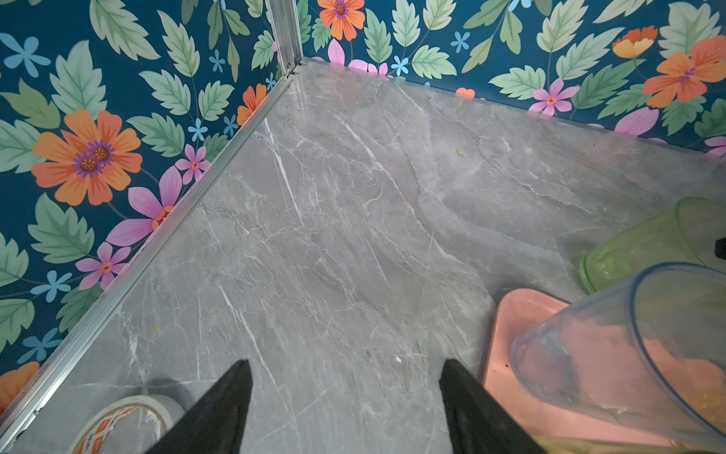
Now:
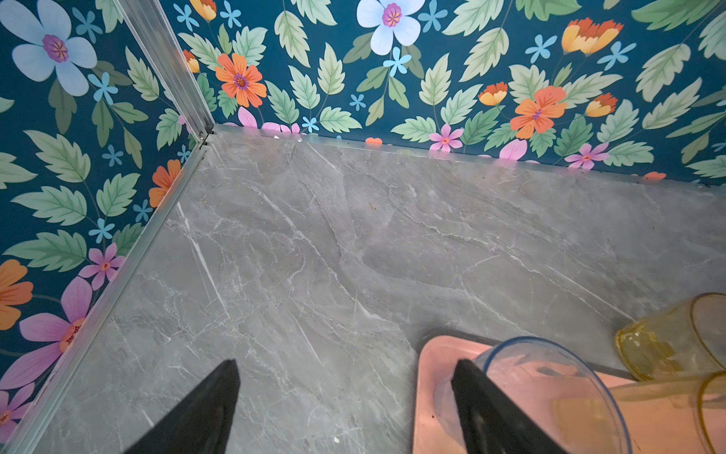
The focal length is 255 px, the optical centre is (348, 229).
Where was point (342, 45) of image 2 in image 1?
out of view
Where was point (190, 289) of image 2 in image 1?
[270, 194]
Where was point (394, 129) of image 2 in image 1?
[493, 80]
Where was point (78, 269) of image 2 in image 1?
[175, 159]
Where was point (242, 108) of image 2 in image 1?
[334, 41]
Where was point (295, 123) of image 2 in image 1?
[385, 62]
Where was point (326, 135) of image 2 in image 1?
[414, 80]
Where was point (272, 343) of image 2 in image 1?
[343, 257]
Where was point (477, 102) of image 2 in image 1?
[608, 52]
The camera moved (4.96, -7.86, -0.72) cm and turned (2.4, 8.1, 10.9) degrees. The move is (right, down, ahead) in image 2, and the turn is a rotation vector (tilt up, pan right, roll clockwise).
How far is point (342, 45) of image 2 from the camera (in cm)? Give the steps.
Match in image 1: out of view, so can't triangulate
Estimated depth ≈ 37.6 cm
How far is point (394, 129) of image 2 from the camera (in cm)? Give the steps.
Match in image 1: (493, 80)
Lens distortion: small, but non-square pixels can throw off triangulation
Estimated depth ≈ 47.1 cm
